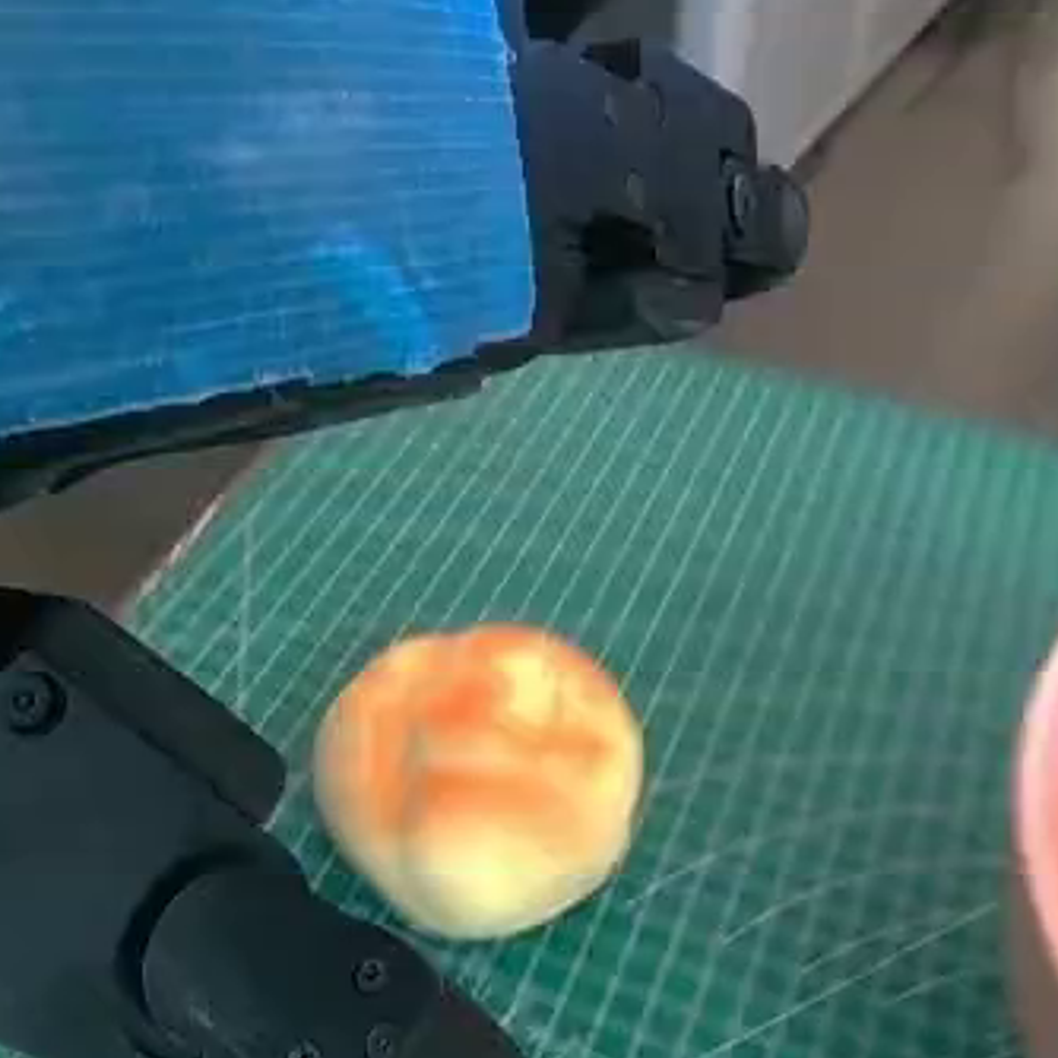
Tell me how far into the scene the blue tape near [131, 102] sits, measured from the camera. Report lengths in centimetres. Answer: 6.1 cm or so.
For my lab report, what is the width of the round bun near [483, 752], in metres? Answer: 0.075 m, roughly.
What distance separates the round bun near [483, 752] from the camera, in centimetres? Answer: The depth is 28.3 cm.
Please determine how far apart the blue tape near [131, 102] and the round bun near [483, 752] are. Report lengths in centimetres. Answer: I'd say 23.1 cm.
